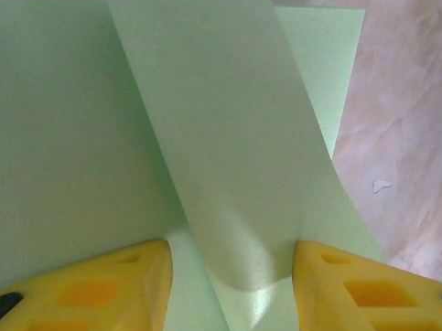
Operator: To aim at the paper at x=32, y=132, where should the TCP go, across and up or down?
Robot: 36 mm left; 43 mm up
